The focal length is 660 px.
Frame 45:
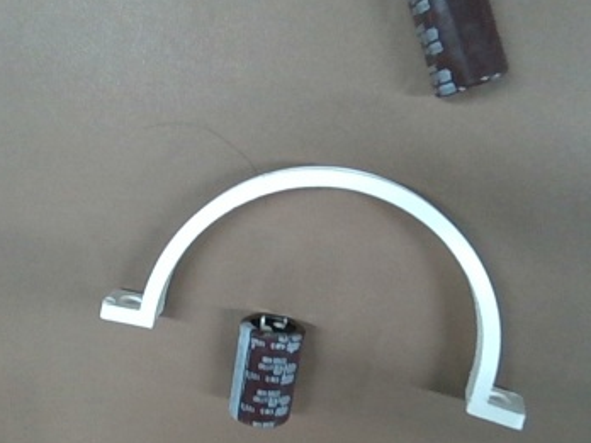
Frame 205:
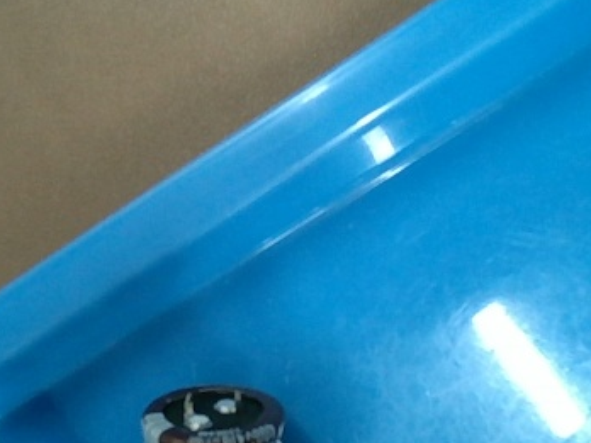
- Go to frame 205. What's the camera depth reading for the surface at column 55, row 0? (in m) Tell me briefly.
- Close to 0.165 m.
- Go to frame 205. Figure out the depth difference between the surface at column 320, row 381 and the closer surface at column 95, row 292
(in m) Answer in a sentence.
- It's 0.030 m deeper.
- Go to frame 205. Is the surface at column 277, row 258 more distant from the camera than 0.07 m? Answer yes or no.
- Yes.
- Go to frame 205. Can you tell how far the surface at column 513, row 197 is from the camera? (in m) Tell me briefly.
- 0.162 m, roughly.
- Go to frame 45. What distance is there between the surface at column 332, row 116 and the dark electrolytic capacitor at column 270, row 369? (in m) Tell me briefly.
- Close to 0.115 m.
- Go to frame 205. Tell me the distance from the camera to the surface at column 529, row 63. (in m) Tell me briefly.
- 0.154 m from the camera.
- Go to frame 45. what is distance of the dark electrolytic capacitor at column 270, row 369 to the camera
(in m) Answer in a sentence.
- The depth is 0.290 m.
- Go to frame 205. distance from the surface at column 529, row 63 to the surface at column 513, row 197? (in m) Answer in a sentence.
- I get 0.031 m.
